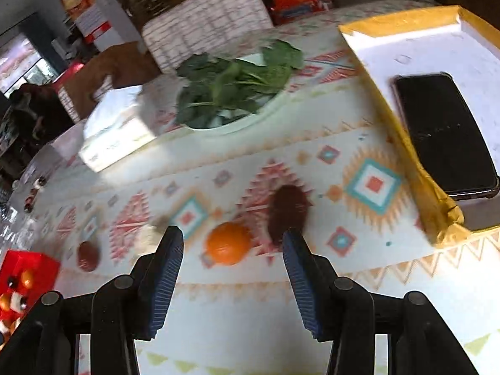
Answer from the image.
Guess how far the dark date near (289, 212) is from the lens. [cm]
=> 18.7 cm
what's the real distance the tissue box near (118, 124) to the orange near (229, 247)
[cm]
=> 30.2 cm
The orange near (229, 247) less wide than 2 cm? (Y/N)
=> N
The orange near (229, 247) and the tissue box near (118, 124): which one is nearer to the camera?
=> The orange
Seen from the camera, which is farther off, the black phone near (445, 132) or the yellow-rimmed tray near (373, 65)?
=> The yellow-rimmed tray
